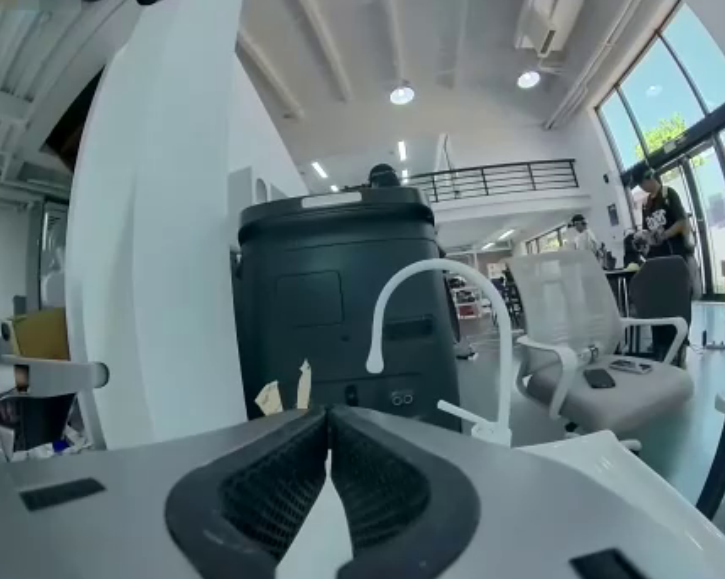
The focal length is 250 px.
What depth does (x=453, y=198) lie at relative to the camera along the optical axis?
5056 mm

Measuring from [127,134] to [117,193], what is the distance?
11.8cm

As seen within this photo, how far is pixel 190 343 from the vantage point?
0.397 meters

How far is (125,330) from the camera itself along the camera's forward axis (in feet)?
0.966

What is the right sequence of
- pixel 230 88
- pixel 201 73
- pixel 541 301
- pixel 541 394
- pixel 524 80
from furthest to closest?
pixel 524 80 > pixel 541 301 > pixel 541 394 > pixel 230 88 > pixel 201 73

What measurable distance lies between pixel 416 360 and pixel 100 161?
771 mm

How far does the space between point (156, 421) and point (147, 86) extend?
1.976 feet

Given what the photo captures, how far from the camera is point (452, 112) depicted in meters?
4.865

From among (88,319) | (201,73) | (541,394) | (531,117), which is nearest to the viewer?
(88,319)

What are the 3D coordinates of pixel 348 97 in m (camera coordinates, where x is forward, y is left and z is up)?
(4.623, 0.179, 4.080)

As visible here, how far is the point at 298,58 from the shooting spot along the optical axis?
356.4 cm

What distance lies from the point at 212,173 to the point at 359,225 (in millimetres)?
361

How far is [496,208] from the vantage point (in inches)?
194.20

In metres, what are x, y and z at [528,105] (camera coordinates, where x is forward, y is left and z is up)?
(4.552, -3.850, 4.032)

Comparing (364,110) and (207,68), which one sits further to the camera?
(364,110)

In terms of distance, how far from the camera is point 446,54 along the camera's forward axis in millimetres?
3754

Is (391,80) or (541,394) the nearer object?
(541,394)

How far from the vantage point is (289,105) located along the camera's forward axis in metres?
4.448

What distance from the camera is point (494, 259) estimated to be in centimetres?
602.1

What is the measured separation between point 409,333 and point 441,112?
609.1cm

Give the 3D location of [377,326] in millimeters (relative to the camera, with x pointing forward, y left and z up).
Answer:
(422, -26, -62)

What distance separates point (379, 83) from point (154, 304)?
5.928 meters

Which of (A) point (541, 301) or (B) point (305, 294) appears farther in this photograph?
(A) point (541, 301)
